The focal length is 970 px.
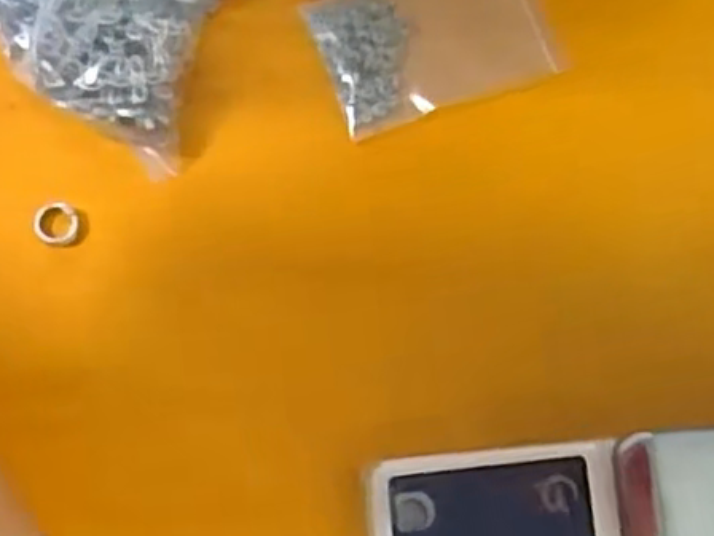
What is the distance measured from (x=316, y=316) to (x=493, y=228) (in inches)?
3.87

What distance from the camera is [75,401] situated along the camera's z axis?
452mm

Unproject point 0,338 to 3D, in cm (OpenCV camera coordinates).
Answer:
(-17.3, 3.4, 45.7)

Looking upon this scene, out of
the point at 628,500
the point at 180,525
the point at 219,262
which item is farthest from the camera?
the point at 219,262

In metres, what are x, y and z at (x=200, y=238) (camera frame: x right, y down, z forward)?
(-0.080, -0.015, 0.490)

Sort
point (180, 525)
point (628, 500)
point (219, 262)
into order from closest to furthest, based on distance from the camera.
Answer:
point (628, 500) → point (180, 525) → point (219, 262)

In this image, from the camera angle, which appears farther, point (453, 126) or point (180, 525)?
point (453, 126)

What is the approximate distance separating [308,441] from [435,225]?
12.5 centimetres

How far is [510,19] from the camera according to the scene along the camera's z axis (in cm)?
52.1

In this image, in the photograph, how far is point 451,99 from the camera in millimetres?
510

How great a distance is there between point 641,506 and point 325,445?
15.7cm

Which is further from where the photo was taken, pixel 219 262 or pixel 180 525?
pixel 219 262

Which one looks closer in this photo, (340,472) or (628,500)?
(628,500)

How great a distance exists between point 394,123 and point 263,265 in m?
0.098

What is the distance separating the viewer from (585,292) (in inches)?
19.39

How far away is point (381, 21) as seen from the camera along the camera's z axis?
51.5 cm

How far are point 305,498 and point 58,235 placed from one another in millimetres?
179

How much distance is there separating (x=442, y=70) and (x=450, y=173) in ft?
0.175

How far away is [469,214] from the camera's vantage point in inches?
19.56

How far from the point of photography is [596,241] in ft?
1.630

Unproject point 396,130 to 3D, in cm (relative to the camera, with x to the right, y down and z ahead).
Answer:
(1.9, -6.9, 50.4)

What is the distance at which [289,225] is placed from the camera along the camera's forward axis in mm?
497

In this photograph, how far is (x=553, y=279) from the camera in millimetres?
494
